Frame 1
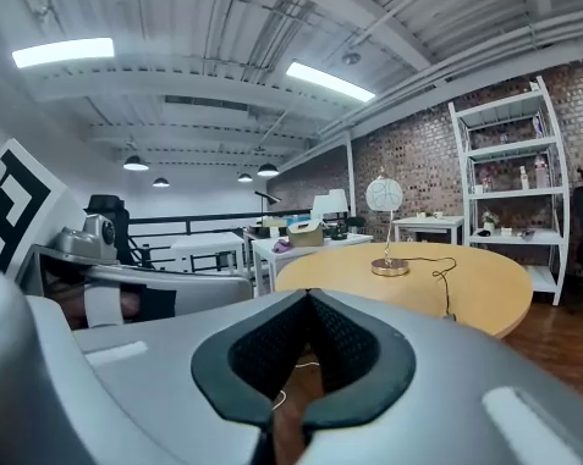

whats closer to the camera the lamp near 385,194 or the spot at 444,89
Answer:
The nearer one is the lamp near 385,194.
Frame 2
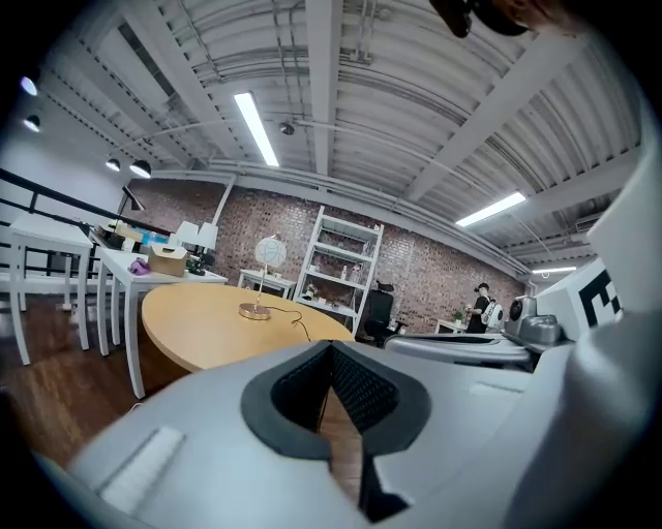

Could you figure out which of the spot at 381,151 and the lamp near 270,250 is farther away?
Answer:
The spot at 381,151 is the farther one.
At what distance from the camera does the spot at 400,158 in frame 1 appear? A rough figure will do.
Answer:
The depth is 2.5 m.
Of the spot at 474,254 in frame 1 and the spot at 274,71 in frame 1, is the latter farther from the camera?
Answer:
yes
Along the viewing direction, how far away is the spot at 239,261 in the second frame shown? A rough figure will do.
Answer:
Estimated at 2.8 m.
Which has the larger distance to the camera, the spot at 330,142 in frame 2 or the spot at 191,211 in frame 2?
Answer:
The spot at 191,211 in frame 2, it's more distant.
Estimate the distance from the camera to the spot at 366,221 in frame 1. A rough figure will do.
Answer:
Approximately 3.4 m.
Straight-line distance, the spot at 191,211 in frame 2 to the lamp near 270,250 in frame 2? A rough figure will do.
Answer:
Looks like 3.9 m.
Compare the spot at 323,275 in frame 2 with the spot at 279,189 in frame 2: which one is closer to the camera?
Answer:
The spot at 323,275 in frame 2, I think.
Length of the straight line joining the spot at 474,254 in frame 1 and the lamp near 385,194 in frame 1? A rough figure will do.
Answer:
Best guess: 0.6 m.
